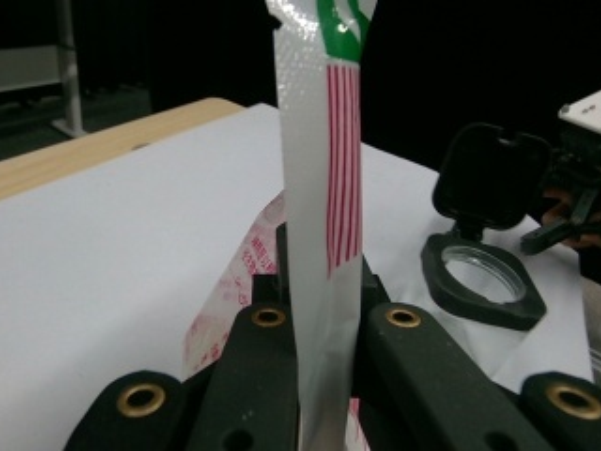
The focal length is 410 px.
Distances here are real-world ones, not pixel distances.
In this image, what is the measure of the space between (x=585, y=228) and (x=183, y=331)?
0.366 m

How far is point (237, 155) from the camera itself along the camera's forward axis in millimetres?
530

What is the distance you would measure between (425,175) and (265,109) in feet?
0.913

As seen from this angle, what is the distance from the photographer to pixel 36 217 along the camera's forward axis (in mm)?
356

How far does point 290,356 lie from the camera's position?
0.211ft

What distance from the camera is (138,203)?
1.322ft

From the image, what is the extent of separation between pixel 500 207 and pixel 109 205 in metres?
0.348

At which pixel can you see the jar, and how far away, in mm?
(481, 282), 293 mm

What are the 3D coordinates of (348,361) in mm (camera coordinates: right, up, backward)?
(9, -25, -74)

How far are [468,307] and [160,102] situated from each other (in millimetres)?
1629

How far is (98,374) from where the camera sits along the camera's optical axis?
251 millimetres

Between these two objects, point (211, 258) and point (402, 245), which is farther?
point (402, 245)

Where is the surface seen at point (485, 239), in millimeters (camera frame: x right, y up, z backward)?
(209, -16, -476)

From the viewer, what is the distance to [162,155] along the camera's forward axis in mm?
490

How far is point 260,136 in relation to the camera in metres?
0.589

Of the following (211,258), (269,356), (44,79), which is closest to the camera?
(269,356)

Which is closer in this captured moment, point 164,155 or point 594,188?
point 594,188

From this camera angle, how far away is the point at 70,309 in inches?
11.24
